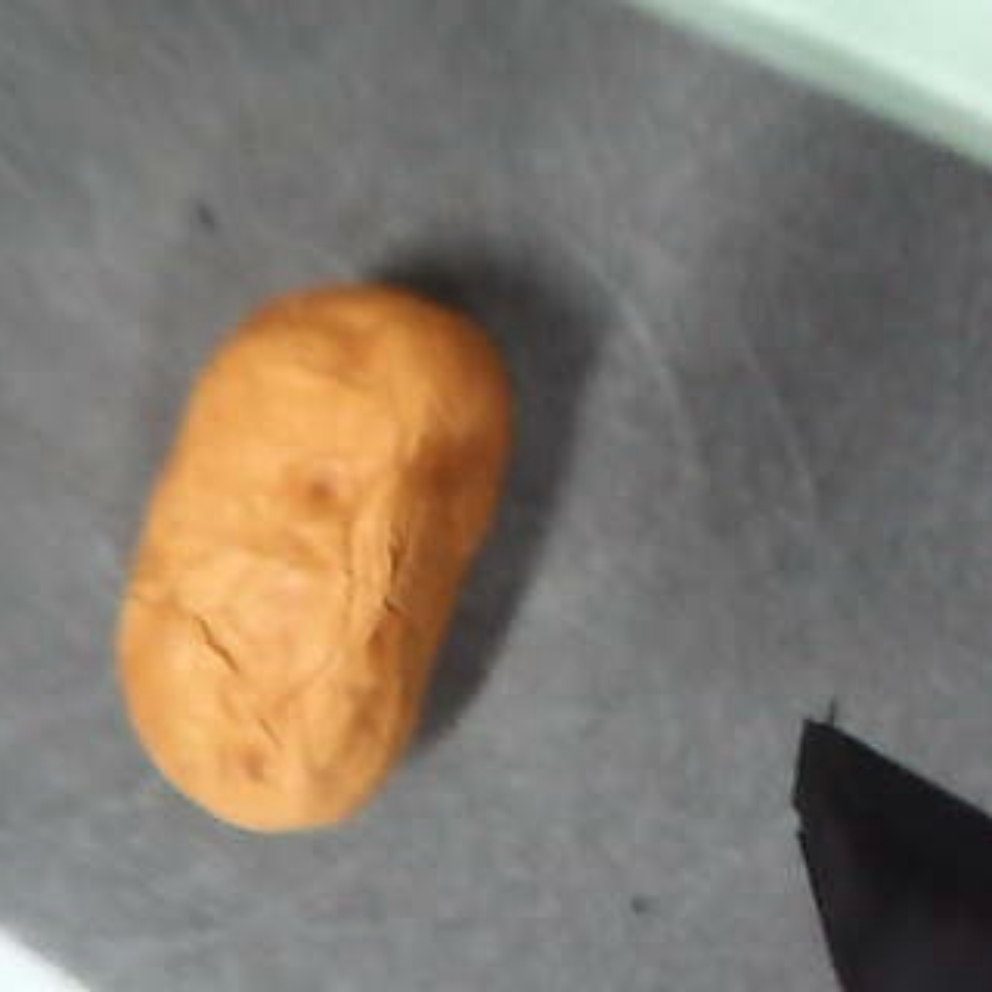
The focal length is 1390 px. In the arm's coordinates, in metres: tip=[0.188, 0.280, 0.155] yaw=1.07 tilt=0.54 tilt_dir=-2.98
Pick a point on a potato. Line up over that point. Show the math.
Potato: pixel (327, 494)
Spot straight below the gripper: (570, 641)
Gap right in the picture: about -0.028 m
Gap up in the picture: about 0.026 m
Picture right, in the arm's axes = (cos(yaw), sin(yaw)) = (cos(1.07), sin(1.07)) = (0.480, 0.877)
Picture up, in the arm's axes = (-sin(yaw), cos(yaw)) = (-0.877, 0.480)
Move = gap right * picture right + gap up * picture up = -0.028 * (0.480, 0.877) + 0.026 * (-0.877, 0.480) = (-0.036, -0.012) m
New position = tip + move = (0.188, 0.280) + (-0.036, -0.012) = (0.152, 0.268) m
Length of the move = sqrt((-0.036)^2 + (-0.012)^2) = 0.038 m
Lined up before moving (within 0.02 m)? 0.038 >= 0.02, so no
